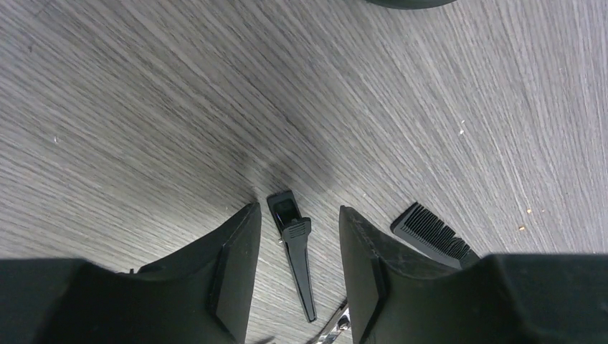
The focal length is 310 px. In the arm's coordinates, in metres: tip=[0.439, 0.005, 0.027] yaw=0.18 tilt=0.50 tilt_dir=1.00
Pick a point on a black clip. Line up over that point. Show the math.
Black clip: pixel (292, 223)
Spot straight below the gripper: (292, 202)
Gap right in the picture ≈ -0.002 m
Gap up in the picture ≈ -0.011 m
Picture right, in the arm's axes = (cos(yaw), sin(yaw)) = (cos(0.18), sin(0.18)) = (0.984, 0.179)
Picture up, in the arm's axes = (-sin(yaw), cos(yaw)) = (-0.179, 0.984)
Move = gap right · picture right + gap up · picture up = -0.002 · (0.984, 0.179) + (-0.011) · (-0.179, 0.984) = (0.000, -0.011) m
Target = tip + move = (0.439, 0.005) + (0.000, -0.011) = (0.439, -0.006) m
Length of the move = √(0.000² + (-0.011)²) = 0.011 m
Lined up to begin with (within 0.02 m)? 0.011 < 0.02, so yes
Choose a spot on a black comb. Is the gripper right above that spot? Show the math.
Black comb: pixel (419, 227)
Spot straight below the gripper: (292, 202)
Gap right in the picture ≈ 0.085 m
Gap up in the picture ≈ -0.040 m
Picture right, in the arm's axes = (cos(yaw), sin(yaw)) = (cos(0.18), sin(0.18)) = (0.984, 0.179)
Picture up, in the arm's axes = (-sin(yaw), cos(yaw)) = (-0.179, 0.984)
Move = gap right · picture right + gap up · picture up = 0.085 · (0.984, 0.179) + (-0.040) · (-0.179, 0.984) = (0.091, -0.024) m
Target = tip + move = (0.439, 0.005) + (0.091, -0.024) = (0.530, -0.019) m
Length of the move = √(0.091² + (-0.024)²) = 0.094 m
Lined up (within 0.02 m)? 0.094 ≥ 0.02, so no
